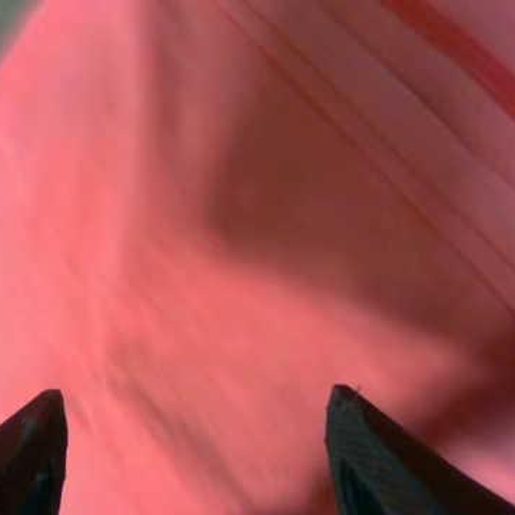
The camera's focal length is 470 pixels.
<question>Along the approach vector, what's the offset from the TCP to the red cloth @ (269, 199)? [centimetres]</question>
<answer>6.3cm more.</answer>
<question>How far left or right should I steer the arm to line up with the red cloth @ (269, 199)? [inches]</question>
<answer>Approximately 0.9in right.</answer>
